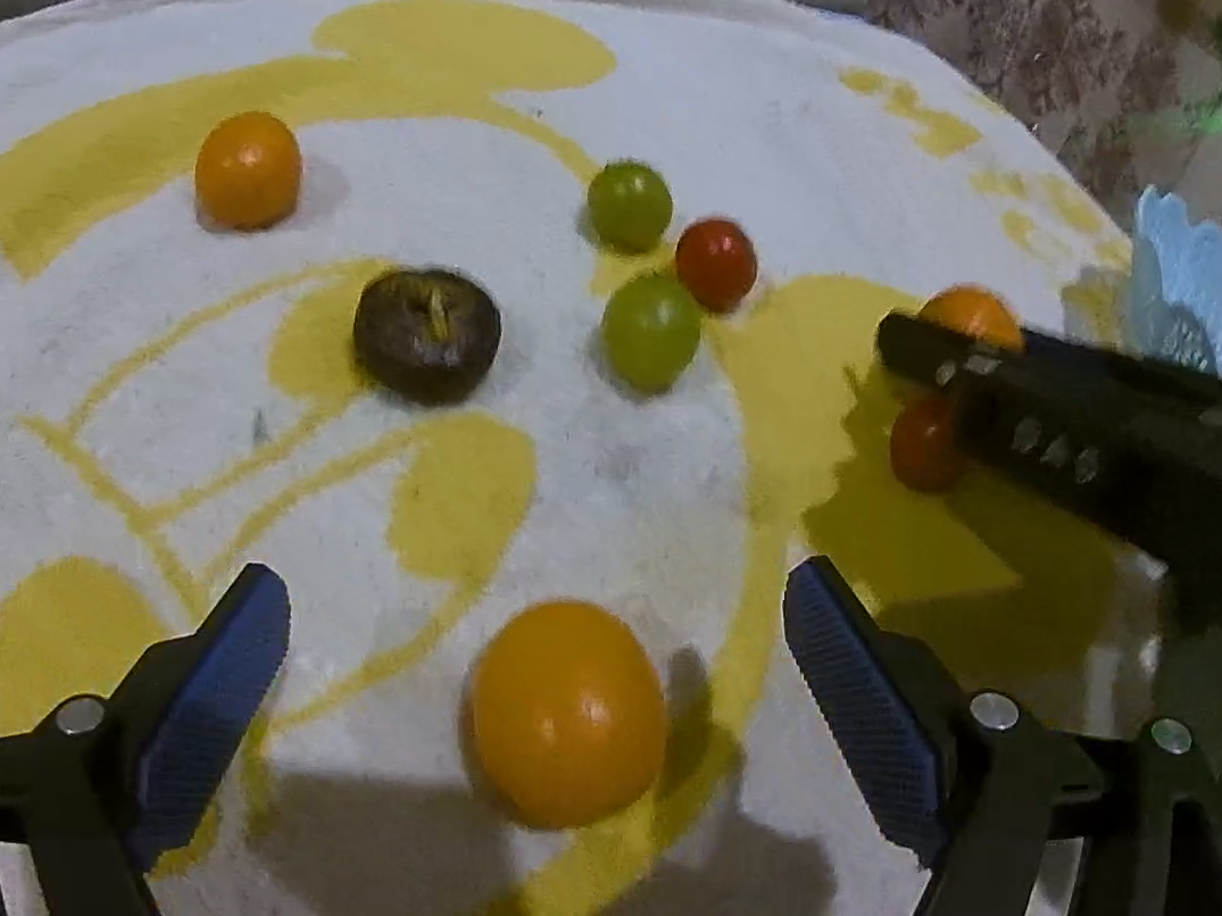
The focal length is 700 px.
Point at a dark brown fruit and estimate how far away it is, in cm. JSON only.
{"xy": [426, 327], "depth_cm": 17.3}
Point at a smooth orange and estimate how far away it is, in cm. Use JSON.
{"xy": [249, 163], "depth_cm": 20.2}
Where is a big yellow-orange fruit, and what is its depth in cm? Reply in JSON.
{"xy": [565, 701], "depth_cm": 10.9}
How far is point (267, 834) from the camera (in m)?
0.108
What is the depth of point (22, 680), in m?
0.112
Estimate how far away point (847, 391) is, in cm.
20.6
